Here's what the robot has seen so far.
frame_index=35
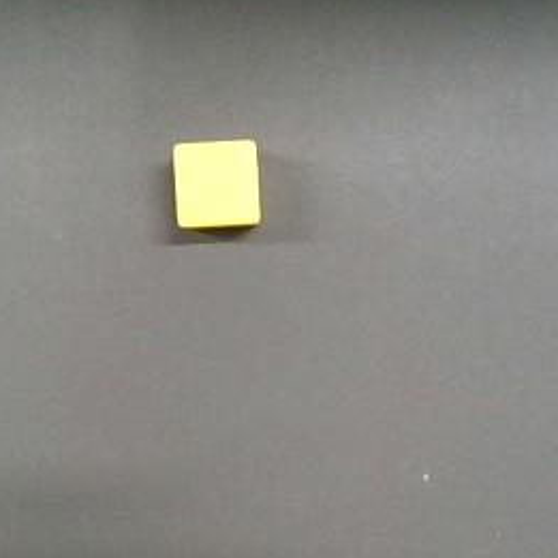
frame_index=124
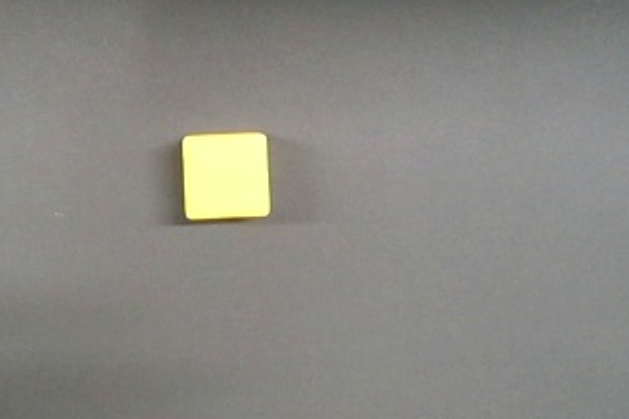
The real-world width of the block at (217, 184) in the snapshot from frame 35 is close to 5.4 centimeters.
